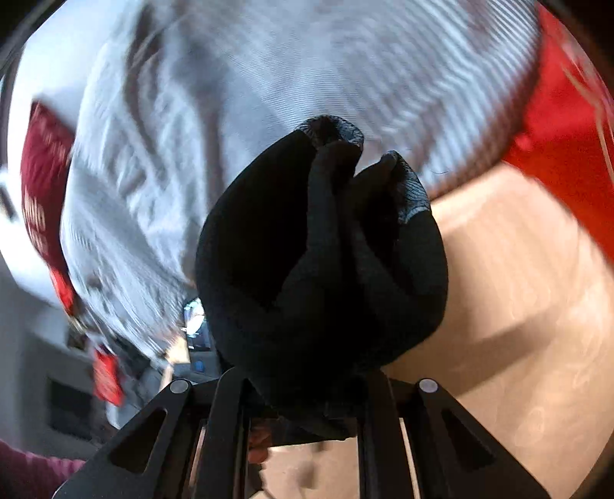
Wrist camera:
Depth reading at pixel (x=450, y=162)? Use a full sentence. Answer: The depth of pixel (x=450, y=162) is 18.9 cm.
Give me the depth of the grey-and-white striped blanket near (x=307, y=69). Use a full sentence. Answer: From the lens, the grey-and-white striped blanket near (x=307, y=69) is about 17.5 cm away.
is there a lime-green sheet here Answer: No.
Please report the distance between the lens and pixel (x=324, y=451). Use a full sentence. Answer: The distance from the camera to pixel (x=324, y=451) is 20.5 cm.
